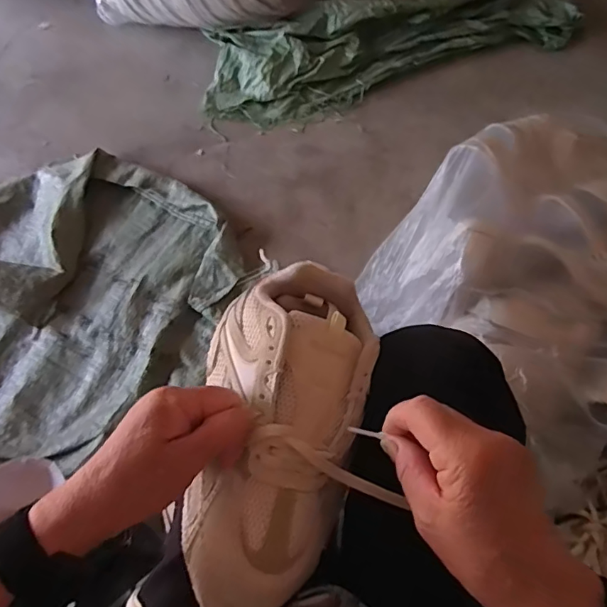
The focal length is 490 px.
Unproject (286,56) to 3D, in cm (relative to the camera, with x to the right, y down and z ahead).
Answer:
(-3.2, -48.9, 96.2)

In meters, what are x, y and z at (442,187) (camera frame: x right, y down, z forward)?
(0.202, -0.168, 0.688)

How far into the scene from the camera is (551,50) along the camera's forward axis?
3.197 ft

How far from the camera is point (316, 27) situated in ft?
3.225

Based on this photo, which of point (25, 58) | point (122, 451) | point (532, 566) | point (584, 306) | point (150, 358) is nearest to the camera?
point (532, 566)

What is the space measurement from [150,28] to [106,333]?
675 mm

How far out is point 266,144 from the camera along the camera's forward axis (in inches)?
37.57

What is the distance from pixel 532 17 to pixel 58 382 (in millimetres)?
1153

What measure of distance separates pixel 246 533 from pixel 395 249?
48.0 centimetres

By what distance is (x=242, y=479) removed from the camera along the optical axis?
1.141 ft

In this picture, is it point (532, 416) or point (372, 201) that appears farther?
point (372, 201)

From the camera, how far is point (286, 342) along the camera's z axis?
1.148 ft

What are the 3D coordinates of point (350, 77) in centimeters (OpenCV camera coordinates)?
(9.5, -45.0, 95.6)

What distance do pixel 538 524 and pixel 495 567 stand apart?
0.034 meters

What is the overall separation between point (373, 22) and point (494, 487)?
3.220 ft

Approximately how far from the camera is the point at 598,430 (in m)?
0.549

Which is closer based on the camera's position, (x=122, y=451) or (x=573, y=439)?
(x=122, y=451)

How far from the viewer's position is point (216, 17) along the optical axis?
977 millimetres

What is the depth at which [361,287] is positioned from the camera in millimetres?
736

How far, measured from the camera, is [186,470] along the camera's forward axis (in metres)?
0.315

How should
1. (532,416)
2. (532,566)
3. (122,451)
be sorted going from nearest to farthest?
(532,566) < (122,451) < (532,416)

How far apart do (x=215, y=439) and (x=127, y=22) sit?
106.0cm

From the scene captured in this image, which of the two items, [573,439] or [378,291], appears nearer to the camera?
[573,439]
